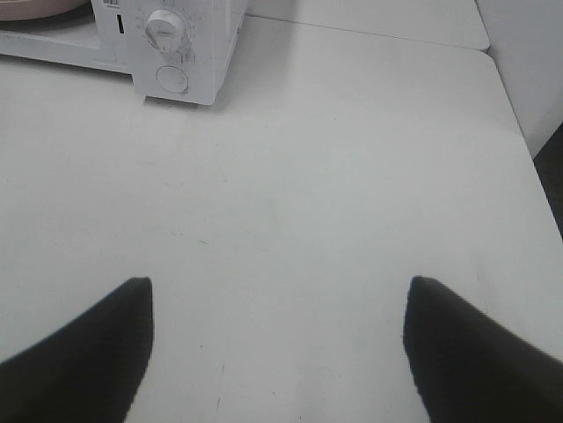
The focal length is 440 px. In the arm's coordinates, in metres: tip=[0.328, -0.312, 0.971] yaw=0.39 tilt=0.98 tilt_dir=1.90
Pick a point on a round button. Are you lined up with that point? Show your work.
Round button: pixel (164, 28)
Spot straight below the gripper: below the picture
Gap right in the picture ~ -0.092 m
Gap up in the picture ~ 0.335 m
Picture right, in the arm's axes = (cos(yaw), sin(yaw)) = (cos(0.39), sin(0.39)) = (0.925, 0.380)
Picture up, in the arm's axes = (-sin(yaw), cos(yaw)) = (-0.380, 0.925)
Move = gap right * picture right + gap up * picture up = -0.092 * (0.925, 0.380) + 0.335 * (-0.380, 0.925) = (-0.212, 0.275) m
New position = tip + move = (0.328, -0.312) + (-0.212, 0.275) = (0.116, -0.037) m
Distance to move = sqrt((-0.212)**2 + 0.275**2) = 0.347 m
Lined up (within 0.02 m)? 0.347 >= 0.02, so no
